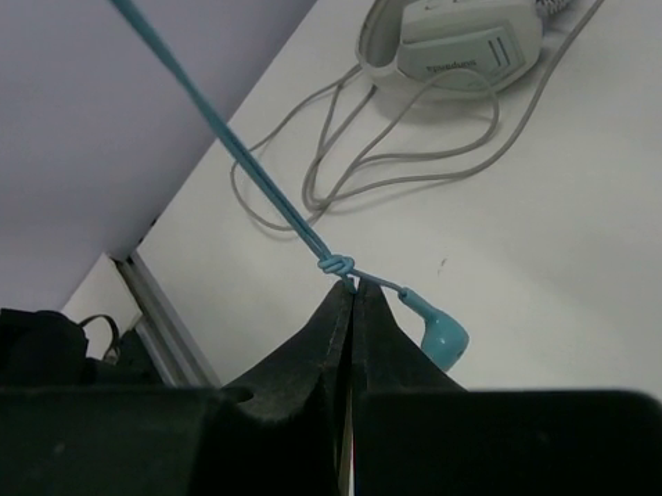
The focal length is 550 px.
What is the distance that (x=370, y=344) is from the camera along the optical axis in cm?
9.7

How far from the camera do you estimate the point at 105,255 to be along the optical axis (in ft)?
2.498

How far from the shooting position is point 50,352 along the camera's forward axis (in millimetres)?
461

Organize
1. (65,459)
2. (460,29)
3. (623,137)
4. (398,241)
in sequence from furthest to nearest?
(398,241) > (460,29) > (623,137) > (65,459)

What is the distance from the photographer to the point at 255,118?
66.9 cm

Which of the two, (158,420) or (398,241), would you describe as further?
(398,241)

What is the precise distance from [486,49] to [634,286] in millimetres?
187

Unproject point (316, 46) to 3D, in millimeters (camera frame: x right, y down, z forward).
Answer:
(-17, -243, 651)

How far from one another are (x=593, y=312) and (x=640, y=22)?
0.215 metres

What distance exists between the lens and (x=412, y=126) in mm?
468

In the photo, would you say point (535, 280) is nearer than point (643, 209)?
No

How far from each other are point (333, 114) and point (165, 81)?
11.24 inches

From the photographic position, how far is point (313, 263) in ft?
1.559

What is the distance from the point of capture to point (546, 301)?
1.043 ft

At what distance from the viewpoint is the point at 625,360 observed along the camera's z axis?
0.899ft

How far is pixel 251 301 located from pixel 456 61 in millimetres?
276

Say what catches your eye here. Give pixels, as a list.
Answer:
- thin blue cable (211, 119)

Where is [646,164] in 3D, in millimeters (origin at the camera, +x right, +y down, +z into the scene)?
(189, -50, 311)
